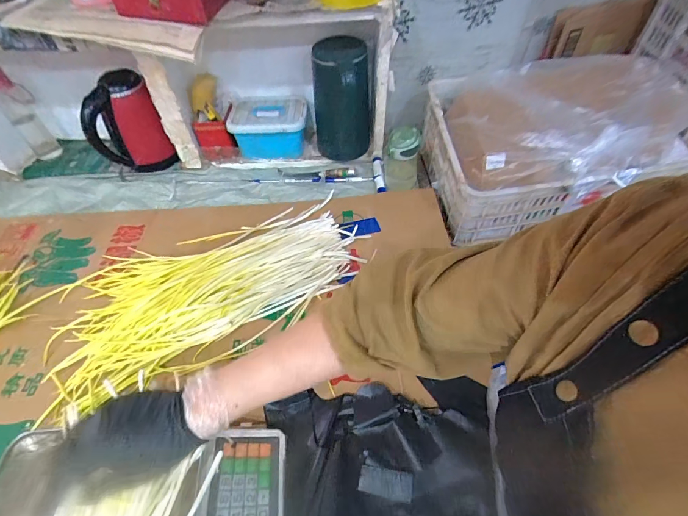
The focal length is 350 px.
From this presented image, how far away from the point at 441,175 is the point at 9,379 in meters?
0.950

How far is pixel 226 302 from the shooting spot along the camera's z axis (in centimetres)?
65.9

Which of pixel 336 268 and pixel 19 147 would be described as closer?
pixel 336 268

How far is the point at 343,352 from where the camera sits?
1.144 feet

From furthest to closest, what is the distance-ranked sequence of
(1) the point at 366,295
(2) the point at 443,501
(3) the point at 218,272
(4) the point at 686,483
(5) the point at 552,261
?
(3) the point at 218,272 > (2) the point at 443,501 > (1) the point at 366,295 > (5) the point at 552,261 > (4) the point at 686,483

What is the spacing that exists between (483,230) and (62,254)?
0.960 m

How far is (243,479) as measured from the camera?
0.456 m

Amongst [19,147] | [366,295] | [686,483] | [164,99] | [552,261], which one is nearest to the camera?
[686,483]

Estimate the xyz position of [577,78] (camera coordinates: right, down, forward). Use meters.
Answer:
(0.530, -0.407, 0.795)

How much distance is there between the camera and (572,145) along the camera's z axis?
69.8 cm

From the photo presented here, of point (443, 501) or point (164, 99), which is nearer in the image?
point (443, 501)

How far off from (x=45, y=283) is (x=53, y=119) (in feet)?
1.800

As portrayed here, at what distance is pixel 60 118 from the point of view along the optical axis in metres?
0.993

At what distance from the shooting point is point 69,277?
2.444ft

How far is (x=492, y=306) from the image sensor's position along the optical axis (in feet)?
0.990

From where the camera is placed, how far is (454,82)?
920 mm

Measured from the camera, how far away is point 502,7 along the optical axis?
0.800m

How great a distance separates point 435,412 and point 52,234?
924 mm

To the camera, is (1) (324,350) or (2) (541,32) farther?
(2) (541,32)

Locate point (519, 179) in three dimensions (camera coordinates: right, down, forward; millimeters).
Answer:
(385, -171, 766)

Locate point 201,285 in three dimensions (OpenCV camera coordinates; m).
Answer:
(-0.272, 0.052, 0.670)

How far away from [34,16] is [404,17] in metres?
0.722

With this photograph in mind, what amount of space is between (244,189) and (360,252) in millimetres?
378
